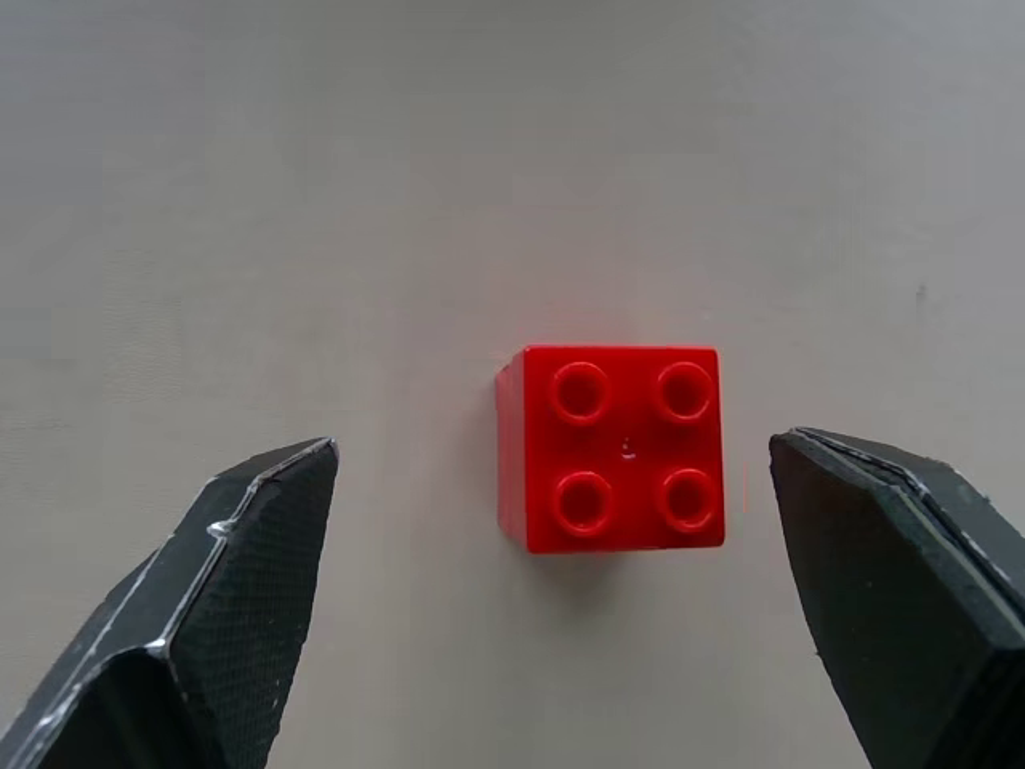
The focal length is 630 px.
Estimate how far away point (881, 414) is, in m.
0.147
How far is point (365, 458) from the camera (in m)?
0.127
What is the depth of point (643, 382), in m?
0.106
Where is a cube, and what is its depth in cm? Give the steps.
Pixel: (612, 446)
Edge pixels: (609, 347), (612, 552)
Apparent size = √((612 − 609)² + (552 − 347)²) = 205 px
True size ≈ 3.3 cm
Depth = focal length × true size ÷ apparent size = 630 × 3.3 ÷ 205 = 10.1 cm
